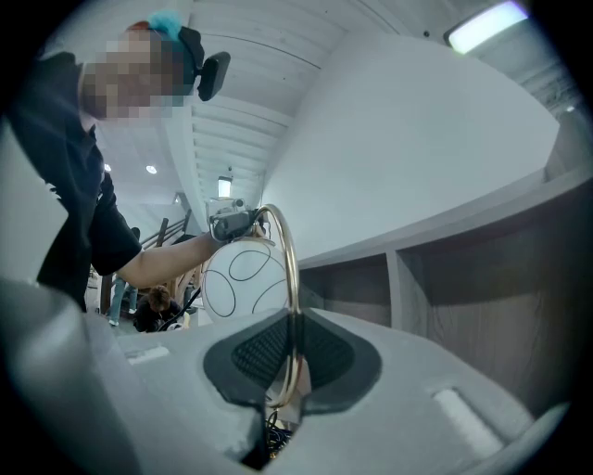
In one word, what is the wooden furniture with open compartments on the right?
Shelf
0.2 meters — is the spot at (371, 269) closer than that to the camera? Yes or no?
no
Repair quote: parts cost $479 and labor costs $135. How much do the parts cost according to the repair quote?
The parts cost $479.
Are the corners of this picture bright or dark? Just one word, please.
Dark
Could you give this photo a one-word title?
Gripping
